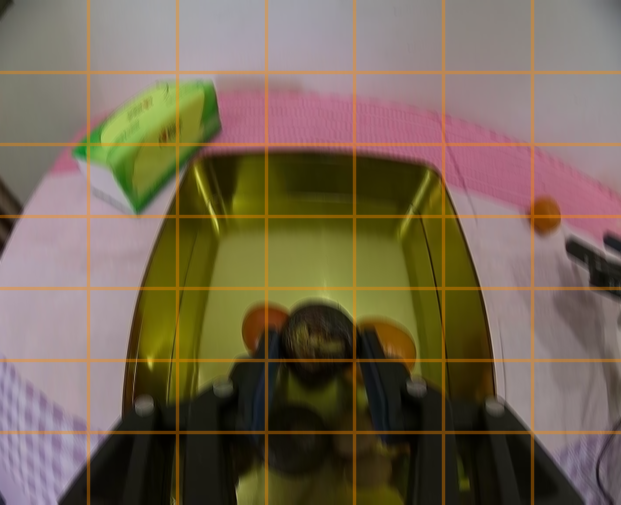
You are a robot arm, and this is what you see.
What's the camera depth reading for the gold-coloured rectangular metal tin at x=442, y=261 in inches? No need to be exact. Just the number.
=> 7
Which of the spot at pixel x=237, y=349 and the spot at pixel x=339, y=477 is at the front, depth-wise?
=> spot at pixel x=339, y=477
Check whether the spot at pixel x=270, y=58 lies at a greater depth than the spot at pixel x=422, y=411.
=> Yes.
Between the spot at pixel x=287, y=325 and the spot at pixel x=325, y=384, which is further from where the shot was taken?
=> spot at pixel x=325, y=384
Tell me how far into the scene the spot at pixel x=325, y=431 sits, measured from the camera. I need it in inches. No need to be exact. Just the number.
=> 4
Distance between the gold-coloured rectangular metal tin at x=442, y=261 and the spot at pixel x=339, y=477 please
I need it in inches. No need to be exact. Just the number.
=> 6
